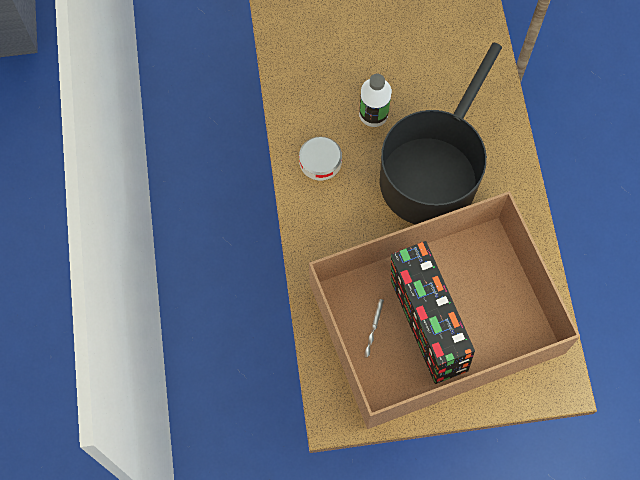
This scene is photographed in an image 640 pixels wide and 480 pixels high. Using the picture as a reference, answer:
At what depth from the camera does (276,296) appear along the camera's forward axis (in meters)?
2.675

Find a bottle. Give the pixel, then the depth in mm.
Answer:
(375, 101), 2049 mm

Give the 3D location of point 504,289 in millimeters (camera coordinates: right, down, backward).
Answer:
(353, 95, -2015)

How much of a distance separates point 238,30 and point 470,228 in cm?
118.2

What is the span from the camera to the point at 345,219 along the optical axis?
207.0 cm

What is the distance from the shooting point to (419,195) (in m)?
2.084

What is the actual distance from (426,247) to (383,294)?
180 millimetres

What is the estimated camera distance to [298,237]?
2056 millimetres

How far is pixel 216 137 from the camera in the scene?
2.836 metres

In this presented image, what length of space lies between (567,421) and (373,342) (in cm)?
81.0

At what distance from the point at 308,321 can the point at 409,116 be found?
1.439 feet

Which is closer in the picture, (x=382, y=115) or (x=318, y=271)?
(x=318, y=271)

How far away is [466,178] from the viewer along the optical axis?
2097 millimetres

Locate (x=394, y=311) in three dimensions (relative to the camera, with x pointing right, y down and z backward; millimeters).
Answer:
(142, 136, -1999)

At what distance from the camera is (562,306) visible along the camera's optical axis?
6.179 feet

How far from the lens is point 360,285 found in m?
2.018

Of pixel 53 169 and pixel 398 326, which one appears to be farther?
pixel 53 169

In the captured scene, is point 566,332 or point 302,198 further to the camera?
point 302,198
